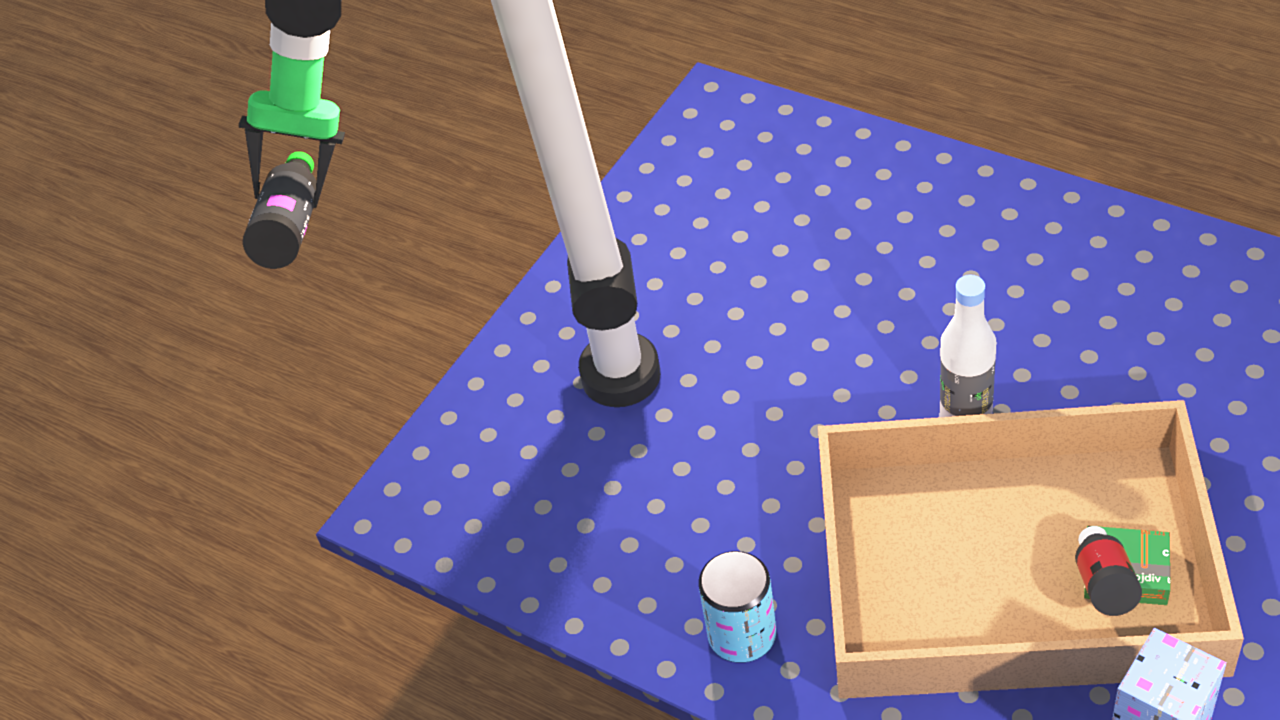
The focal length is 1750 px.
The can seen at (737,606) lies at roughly 1.78m from the camera.
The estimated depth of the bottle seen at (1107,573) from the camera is 1.75m.
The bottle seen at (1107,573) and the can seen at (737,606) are 0.37m apart.
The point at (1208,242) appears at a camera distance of 2.15m.
